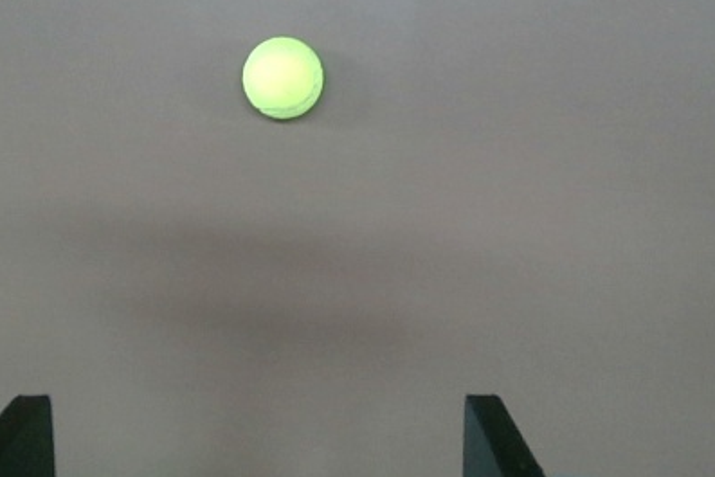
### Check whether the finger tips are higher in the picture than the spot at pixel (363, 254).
no

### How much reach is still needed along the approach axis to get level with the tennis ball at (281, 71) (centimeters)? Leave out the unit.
39.7

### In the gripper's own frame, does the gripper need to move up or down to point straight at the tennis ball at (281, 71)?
up

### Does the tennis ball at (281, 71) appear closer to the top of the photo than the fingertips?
yes

